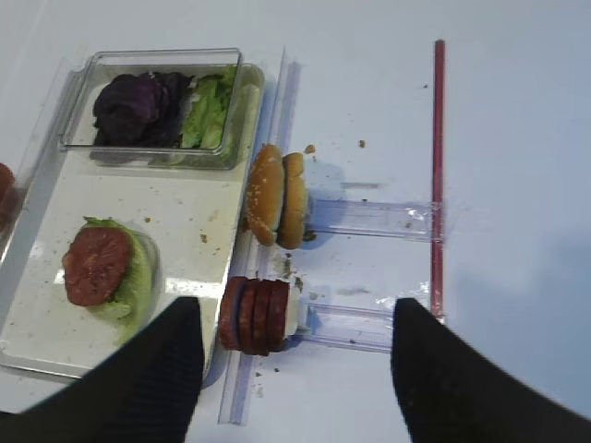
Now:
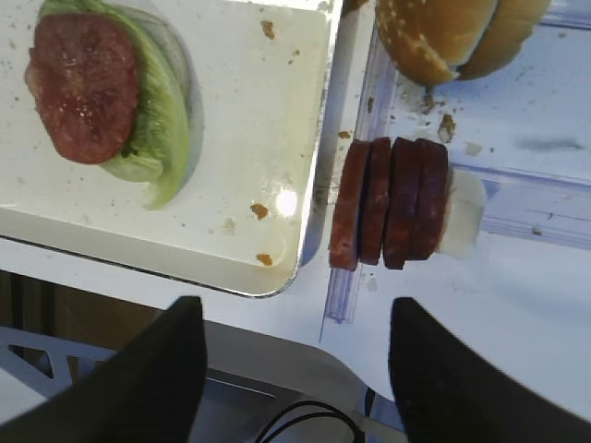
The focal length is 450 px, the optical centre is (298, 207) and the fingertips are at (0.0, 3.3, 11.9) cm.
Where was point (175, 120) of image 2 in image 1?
[144, 282]
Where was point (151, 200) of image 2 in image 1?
[118, 338]
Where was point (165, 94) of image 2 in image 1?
[141, 268]
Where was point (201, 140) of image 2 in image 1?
[157, 299]
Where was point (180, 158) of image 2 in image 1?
[142, 306]
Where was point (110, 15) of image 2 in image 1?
[119, 228]
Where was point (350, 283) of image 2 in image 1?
[245, 393]
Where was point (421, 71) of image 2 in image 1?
[263, 236]
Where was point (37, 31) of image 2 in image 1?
[77, 235]
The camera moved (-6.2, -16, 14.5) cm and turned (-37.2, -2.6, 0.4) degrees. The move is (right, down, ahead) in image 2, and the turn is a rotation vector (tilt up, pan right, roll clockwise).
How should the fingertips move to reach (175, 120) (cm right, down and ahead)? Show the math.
Same point in image 1: (144, 282)
Lens distortion: small
Corrected for the turn = (144, 282) rotated by (37.2, 2.6, -0.4) degrees = (151, -27)
Parallax in y = -27 - 120 = -147 px
Pixels from centre = -27 - 207 = -234 px
Depth = (focal length * move down - pixels from centre * move ahead) / parallax = (450 * (-16) - (-234) * 14.5) / (-147) = (-7200 - (-3393)) / (-147) = -3807 / (-147) = 25.9 cm
Right of the camera = (x - centre x) * depth / focal length = (175 - 298) * 25.9 / 450 = -7.1 cm
Down from the camera = (y - centre y) * depth / focal length = (120 - 207) * 25.9 / 450 = -5.0 cm
From the fingertips = (right, down, depth) - fingertips = (-7.1, -5.0, 25.9) - (0.0, 3.3, 11.9) = (-7.1, -8.3, 14.0) cm
Would closing now pinch that exact spot? no
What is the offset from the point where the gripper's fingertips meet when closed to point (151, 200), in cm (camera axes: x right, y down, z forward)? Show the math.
Same point in image 1: (118, 338)
Lens distortion: small
Corrected for the turn = (118, 338) rotated by (37.2, 2.6, -0.4) degrees = (137, 36)
Parallax in y = 36 - 200 = -164 px
Pixels from centre = 36 - 207 = -171 px
Depth = (focal length * move down - pixels from centre * move ahead) / parallax = (450 * (-16) - (-171) * 14.5) / (-164) = (-7200 - (-2479.5)) / (-164) = -4720.5 / (-164) = 28.8 cm
Right of the camera = (x - centre x) * depth / focal length = (151 - 298) * 28.8 / 450 = -9.4 cm
Down from the camera = (y - centre y) * depth / focal length = (200 - 207) * 28.8 / 450 = -0.4 cm
From the fingertips = (right, down, depth) - fingertips = (-9.4, -0.4, 28.8) - (0.0, 3.3, 11.9) = (-9.4, -3.7, 16.9) cm
Would closing now pinch that exact spot? no
